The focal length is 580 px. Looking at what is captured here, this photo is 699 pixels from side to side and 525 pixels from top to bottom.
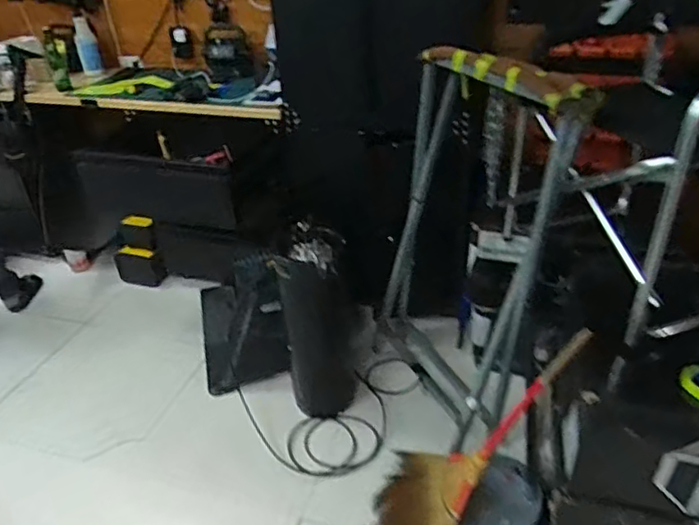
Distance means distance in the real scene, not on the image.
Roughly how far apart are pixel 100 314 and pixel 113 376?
427 mm

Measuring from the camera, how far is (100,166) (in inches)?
90.98

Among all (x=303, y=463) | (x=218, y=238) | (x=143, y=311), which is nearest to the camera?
(x=303, y=463)

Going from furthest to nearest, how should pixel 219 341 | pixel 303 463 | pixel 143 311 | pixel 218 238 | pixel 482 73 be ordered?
pixel 143 311, pixel 218 238, pixel 219 341, pixel 303 463, pixel 482 73

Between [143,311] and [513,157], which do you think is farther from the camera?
[143,311]

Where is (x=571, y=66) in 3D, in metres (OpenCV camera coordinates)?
(0.894, -0.792, 2.329)

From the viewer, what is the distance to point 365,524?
1599mm

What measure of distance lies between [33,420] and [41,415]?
0.104 ft

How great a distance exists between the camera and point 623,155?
213.2cm

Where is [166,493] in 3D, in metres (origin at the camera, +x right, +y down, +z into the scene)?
(-0.569, 0.720, 1.802)

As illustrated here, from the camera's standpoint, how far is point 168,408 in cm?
202.9

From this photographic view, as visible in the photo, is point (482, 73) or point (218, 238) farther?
point (218, 238)

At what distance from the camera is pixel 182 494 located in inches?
70.62

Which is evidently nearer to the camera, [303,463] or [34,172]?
[303,463]

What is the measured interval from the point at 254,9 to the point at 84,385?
1697 mm

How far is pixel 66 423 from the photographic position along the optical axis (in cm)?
202.9

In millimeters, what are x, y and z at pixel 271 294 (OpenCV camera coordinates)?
(-265, 108, 1971)

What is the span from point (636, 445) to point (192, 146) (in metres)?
1.724

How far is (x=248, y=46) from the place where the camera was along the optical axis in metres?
2.523

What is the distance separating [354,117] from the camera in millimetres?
1996

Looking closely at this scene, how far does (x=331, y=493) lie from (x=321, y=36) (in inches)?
57.73

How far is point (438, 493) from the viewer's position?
160.5 centimetres

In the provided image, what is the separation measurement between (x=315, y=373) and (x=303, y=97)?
966mm
